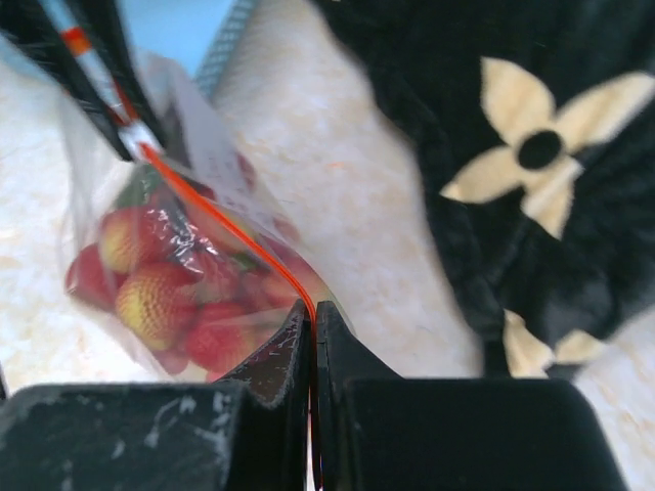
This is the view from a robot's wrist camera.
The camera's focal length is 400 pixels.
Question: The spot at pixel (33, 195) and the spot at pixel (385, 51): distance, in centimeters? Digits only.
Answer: 36.5

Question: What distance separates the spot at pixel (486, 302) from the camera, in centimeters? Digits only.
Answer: 36.2

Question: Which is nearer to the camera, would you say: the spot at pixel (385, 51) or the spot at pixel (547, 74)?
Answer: spot at pixel (547, 74)

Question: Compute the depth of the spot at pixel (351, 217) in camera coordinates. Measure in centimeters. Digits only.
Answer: 42.1

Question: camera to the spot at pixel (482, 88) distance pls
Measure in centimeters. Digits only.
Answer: 32.5

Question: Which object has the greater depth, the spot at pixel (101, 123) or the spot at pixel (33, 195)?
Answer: spot at pixel (33, 195)

